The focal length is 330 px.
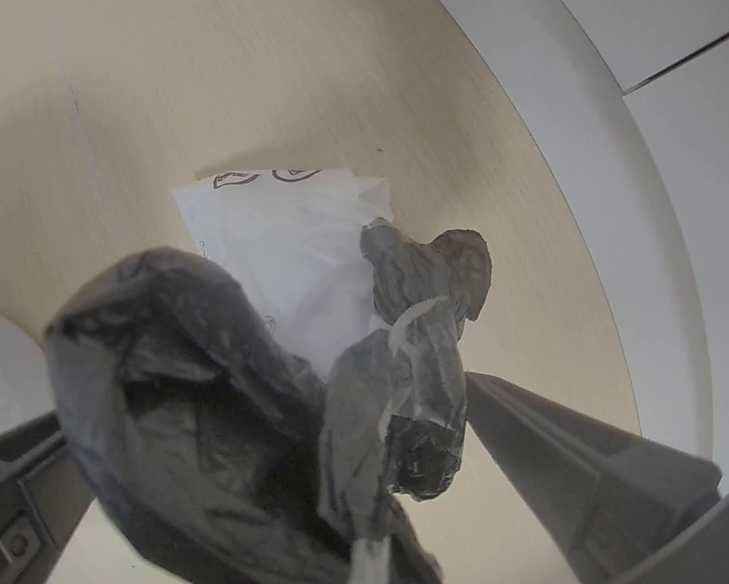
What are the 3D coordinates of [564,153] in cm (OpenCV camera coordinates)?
(12.1, -7.4, 17.1)

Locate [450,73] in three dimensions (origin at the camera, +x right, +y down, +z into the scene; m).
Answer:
(0.058, -0.128, 0.173)

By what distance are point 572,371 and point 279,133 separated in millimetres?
241

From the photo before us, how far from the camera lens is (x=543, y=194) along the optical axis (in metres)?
0.19

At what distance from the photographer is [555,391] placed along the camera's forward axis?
211mm

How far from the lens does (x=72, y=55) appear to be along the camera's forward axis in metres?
0.14

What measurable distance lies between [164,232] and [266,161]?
0.07 m

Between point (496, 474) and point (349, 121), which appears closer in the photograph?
point (349, 121)

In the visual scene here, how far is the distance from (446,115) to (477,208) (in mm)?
58

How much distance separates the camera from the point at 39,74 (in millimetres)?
134

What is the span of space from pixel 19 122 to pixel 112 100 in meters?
0.09

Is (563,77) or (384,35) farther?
(384,35)

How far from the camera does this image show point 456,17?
165mm

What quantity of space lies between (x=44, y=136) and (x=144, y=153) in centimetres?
9.3

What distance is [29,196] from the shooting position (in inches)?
5.92

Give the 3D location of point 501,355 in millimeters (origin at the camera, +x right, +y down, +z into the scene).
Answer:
(84, 40, 202)

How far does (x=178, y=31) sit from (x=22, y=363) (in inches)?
10.44

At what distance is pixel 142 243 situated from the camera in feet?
0.55

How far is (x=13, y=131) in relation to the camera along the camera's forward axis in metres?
0.14

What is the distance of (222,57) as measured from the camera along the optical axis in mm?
154

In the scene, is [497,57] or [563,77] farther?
[497,57]
